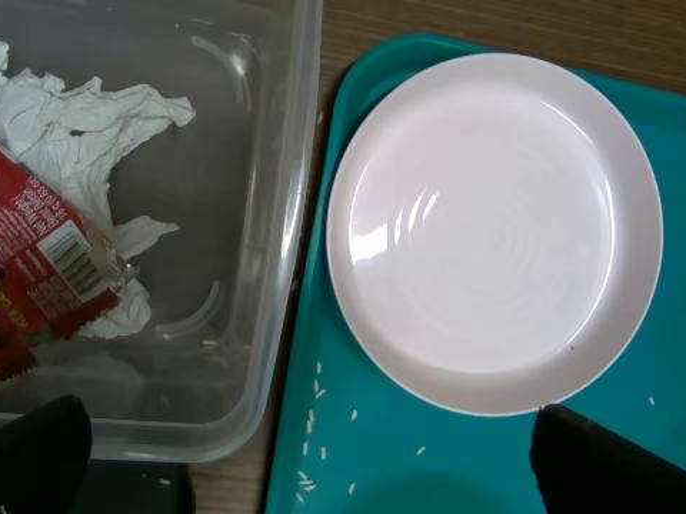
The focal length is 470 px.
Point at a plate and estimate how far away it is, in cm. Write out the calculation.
Pixel: (493, 209)
Edge pixels: (494, 54), (494, 414)
Span in pixels = 414 - 54 = 360 px
True span ~ 19.1 cm
Distance from the camera = focal length * true span / span in pixels = 470 * 19.1 / 360 = 24.9 cm
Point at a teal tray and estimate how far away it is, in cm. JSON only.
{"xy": [678, 397], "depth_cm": 28.5}
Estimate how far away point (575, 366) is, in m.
0.261
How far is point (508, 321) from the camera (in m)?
0.263
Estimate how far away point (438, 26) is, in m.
0.255
